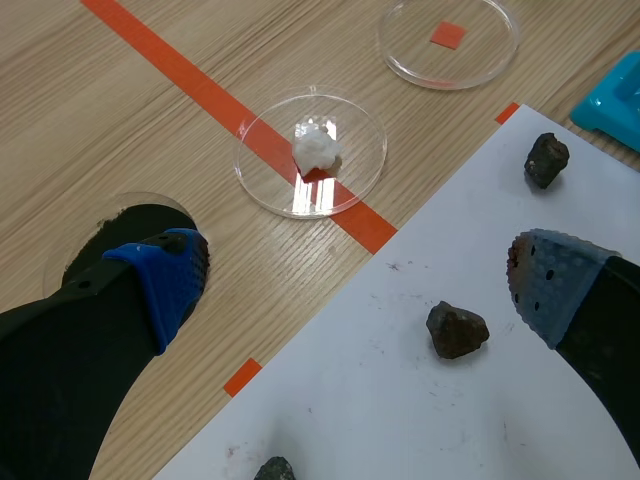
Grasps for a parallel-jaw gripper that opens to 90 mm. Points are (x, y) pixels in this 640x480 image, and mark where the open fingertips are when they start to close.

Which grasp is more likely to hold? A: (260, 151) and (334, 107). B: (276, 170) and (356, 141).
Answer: B

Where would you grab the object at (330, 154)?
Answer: [[278, 155], [357, 150]]

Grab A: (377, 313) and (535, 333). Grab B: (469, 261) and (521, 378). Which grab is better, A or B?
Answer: A

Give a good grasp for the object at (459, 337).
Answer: [[418, 291], [492, 371]]

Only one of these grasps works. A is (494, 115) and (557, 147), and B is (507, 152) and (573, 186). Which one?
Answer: B

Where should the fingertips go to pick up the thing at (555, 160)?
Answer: [[506, 149], [576, 187]]

